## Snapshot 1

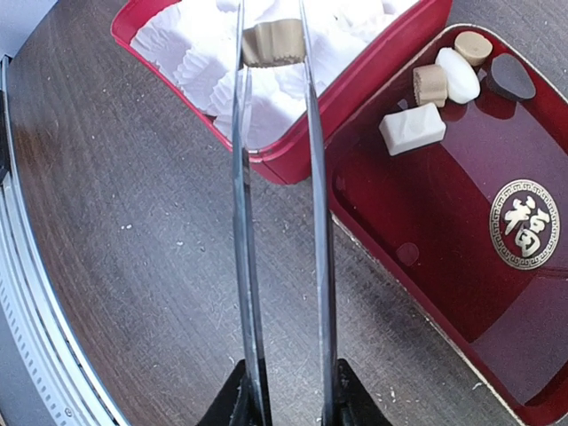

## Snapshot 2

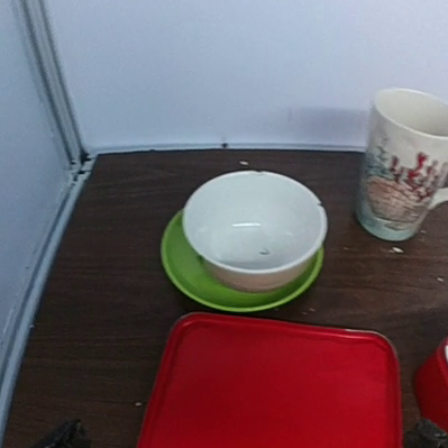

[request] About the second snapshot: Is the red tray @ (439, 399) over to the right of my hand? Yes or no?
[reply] yes
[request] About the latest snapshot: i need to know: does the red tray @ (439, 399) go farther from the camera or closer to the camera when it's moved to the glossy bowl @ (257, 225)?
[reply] farther
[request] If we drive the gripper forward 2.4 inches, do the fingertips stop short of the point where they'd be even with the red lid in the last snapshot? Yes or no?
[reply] yes
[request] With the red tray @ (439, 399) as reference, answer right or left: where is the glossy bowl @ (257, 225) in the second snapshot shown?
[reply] left
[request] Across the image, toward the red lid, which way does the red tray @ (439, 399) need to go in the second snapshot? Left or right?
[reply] left
